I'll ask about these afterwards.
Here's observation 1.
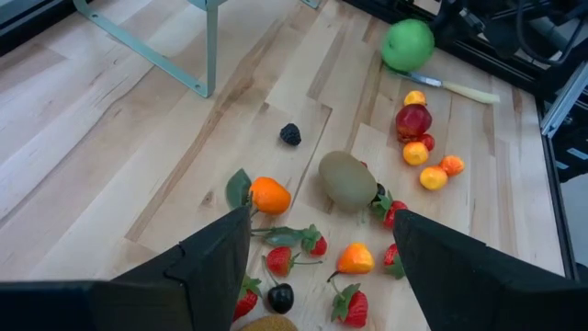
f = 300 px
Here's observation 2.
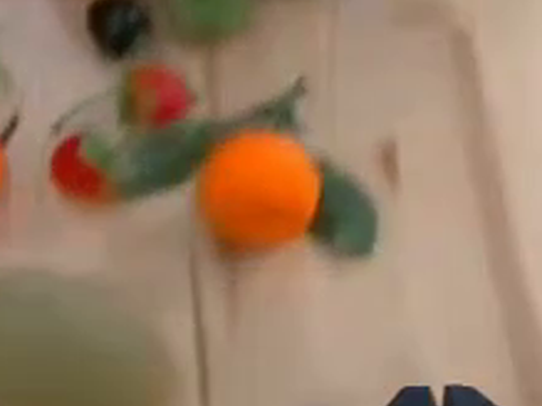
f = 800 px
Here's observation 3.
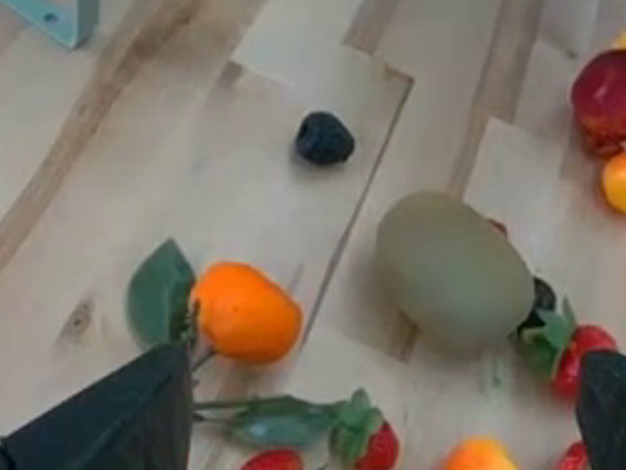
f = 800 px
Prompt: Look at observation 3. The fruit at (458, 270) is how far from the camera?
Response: Somewhere near 31.8 centimeters.

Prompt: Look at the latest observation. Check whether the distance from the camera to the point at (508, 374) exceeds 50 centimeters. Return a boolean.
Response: False

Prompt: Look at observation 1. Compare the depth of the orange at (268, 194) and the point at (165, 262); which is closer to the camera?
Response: Should be the point at (165, 262).

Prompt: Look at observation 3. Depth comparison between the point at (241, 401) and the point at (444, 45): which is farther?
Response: The point at (444, 45) is further.

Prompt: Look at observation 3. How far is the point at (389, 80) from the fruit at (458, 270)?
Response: ~13.5 centimeters

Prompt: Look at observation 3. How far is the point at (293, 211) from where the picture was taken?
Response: Maybe 35.7 centimeters.

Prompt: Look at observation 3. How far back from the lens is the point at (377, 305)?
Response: I'd estimate 34.5 centimeters.

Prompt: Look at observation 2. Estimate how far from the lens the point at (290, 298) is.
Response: About 30.8 centimeters from the camera.

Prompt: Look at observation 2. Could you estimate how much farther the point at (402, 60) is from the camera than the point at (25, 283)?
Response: 9.3 centimeters.

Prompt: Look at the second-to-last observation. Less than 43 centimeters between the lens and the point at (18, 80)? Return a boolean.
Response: True

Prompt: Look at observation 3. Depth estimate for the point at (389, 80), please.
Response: Roughly 41.3 centimeters.

